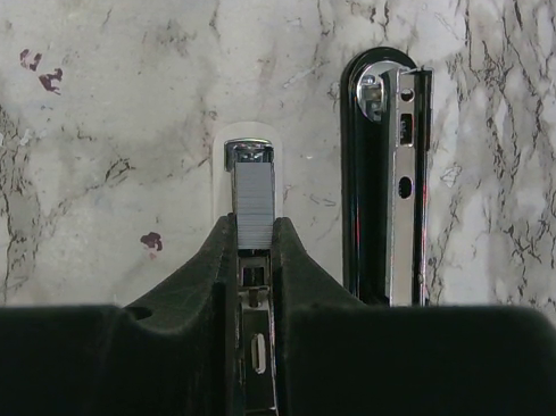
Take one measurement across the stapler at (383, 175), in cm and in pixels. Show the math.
Real size ≈ 3.8 cm
Edge pixels: (341, 175), (428, 177)
Apparent size = √((428 - 341)² + (177 - 175)²) = 87 px
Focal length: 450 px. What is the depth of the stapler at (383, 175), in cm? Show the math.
Depth = focal length · real size / apparent size = 450 · 3.8 / 87 = 19.7 cm
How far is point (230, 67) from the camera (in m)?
0.19
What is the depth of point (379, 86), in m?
0.19
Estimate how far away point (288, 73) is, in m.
0.20
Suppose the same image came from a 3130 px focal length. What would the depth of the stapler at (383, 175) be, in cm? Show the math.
Depth = focal length · real size / apparent size = 3130 · 3.8 / 87 = 136.7 cm
